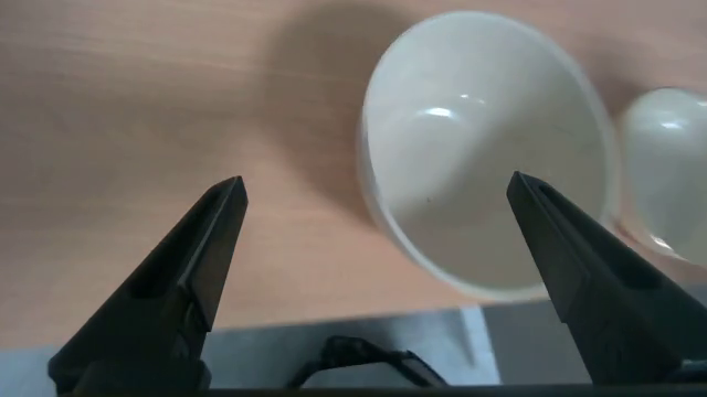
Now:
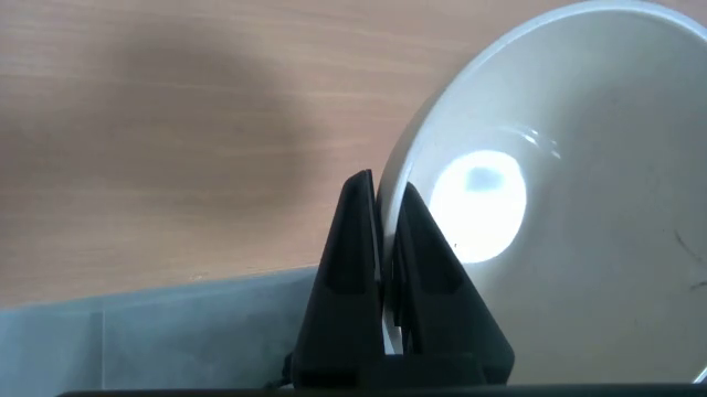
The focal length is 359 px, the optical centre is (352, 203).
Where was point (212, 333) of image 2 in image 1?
hidden
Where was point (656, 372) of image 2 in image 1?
out of view
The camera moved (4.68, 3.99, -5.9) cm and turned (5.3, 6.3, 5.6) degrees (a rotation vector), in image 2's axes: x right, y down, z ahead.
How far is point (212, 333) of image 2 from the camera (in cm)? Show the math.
Match in image 1: hidden, so can't triangulate
Estimated depth: about 87.4 cm
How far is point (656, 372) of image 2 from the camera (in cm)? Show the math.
Match in image 1: out of view, so can't triangulate
Estimated depth: about 12.3 cm
